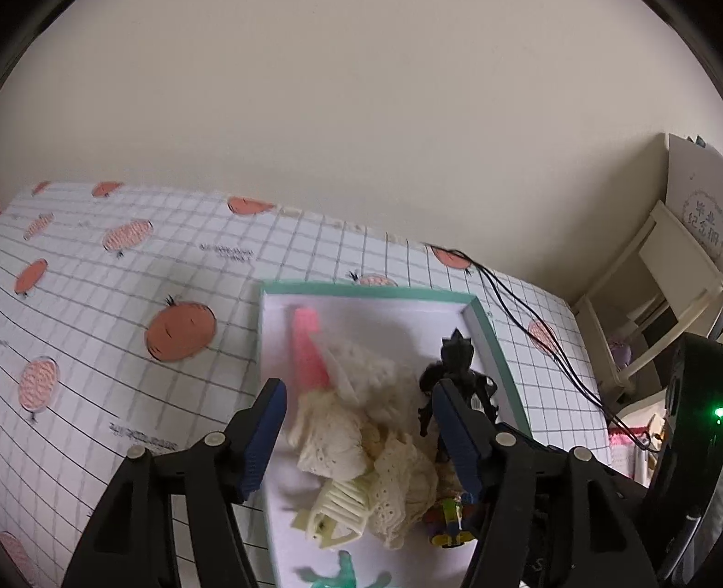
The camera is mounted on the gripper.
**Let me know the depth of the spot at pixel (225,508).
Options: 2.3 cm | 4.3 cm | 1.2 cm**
4.3 cm

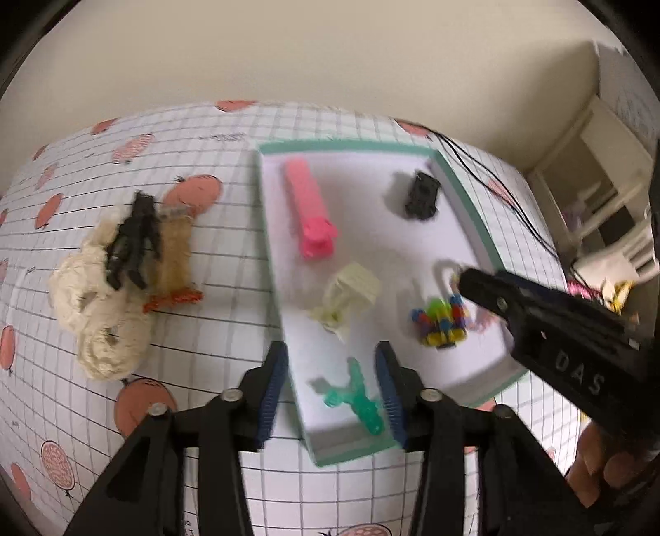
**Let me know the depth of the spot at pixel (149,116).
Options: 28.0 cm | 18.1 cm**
28.0 cm

